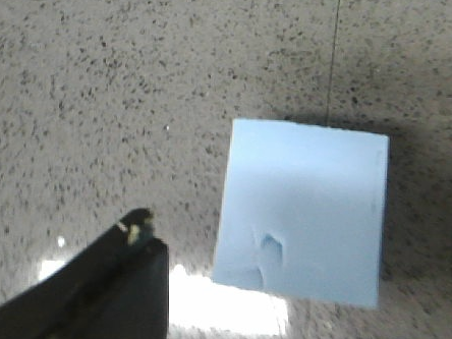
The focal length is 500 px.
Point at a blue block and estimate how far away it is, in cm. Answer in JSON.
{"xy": [300, 232], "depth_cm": 18.2}
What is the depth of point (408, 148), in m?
0.25
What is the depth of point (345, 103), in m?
0.25
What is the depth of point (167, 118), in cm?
25.1
